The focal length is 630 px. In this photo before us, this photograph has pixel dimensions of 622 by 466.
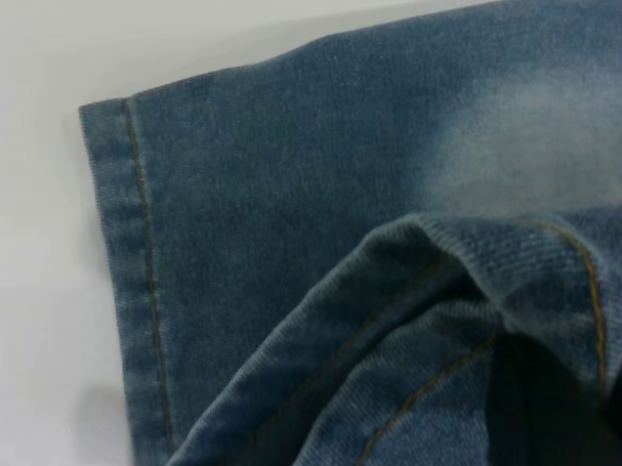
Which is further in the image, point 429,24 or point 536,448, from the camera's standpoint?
point 429,24

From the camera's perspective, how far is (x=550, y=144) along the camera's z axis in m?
0.231

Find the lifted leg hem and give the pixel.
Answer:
[462, 293]

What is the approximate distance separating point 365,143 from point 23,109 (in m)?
0.122

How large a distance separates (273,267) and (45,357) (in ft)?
0.274

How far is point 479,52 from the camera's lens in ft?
0.761

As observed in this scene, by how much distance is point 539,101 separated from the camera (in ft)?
0.761

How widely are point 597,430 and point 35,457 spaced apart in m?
0.188

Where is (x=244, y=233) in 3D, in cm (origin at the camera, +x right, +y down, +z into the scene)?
(-2.4, 0.0, 22.3)

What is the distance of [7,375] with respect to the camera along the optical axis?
215 millimetres

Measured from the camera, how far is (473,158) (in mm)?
228

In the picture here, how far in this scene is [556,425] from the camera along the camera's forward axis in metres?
0.092

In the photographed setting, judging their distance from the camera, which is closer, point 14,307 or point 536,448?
point 536,448

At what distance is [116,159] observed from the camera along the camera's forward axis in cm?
22.6

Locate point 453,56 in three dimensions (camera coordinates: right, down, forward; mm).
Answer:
(52, -65, 231)

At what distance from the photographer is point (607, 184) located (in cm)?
23.2

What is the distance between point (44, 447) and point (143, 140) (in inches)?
4.36
